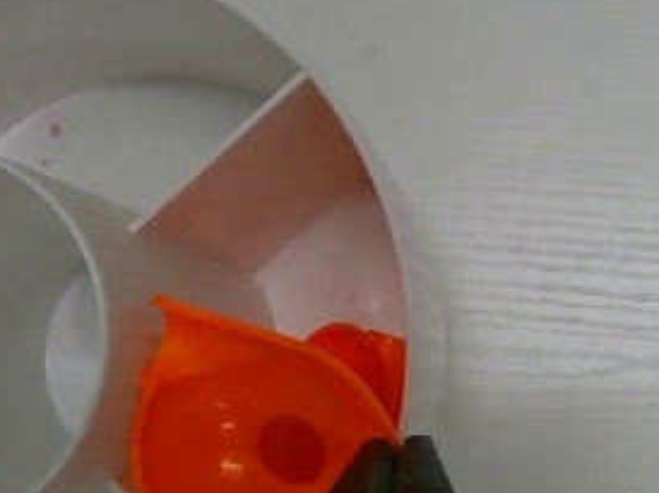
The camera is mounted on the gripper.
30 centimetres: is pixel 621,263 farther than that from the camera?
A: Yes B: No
B
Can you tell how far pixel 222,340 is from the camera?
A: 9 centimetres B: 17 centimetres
B
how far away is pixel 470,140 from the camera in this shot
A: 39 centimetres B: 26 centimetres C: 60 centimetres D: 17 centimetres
B
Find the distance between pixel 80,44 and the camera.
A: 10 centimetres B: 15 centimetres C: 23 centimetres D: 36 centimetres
C
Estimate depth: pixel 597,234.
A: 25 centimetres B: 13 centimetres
A
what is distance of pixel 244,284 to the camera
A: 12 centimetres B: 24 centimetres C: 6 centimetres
B
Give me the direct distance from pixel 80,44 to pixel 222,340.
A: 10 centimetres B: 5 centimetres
A
